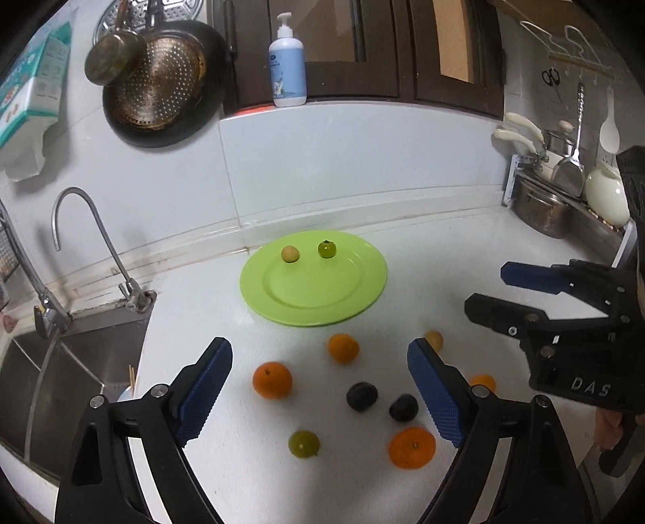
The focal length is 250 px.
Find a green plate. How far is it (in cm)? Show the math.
Pixel: (315, 300)
Edges: (239, 285), (387, 271)
Span in pixels = √((387 - 239)² + (285 - 271)²) = 149 px
True span ≈ 21.6 cm
Depth = focal length · true span / span in pixels = 250 · 21.6 / 149 = 36.2 cm
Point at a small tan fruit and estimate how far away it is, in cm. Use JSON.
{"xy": [289, 254], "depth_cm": 39.9}
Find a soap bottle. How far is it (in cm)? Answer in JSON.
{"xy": [287, 64], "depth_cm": 29.1}
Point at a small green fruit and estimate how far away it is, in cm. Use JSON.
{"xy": [327, 249], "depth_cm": 40.2}
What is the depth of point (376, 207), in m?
0.482
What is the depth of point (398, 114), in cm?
38.3
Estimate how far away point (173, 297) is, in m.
0.368
